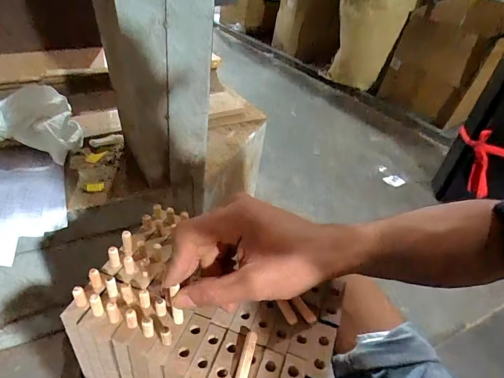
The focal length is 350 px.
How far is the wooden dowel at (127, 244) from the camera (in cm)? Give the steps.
Edges: (126, 230), (128, 255)
True size ~ 2.3 cm
Size in pixels = sqrt((128 - 126)**2 + (255 - 230)**2) = 25 px
Depth = focal length * true size / size in pixels = 350 * 2.3 / 25 = 32.2 cm
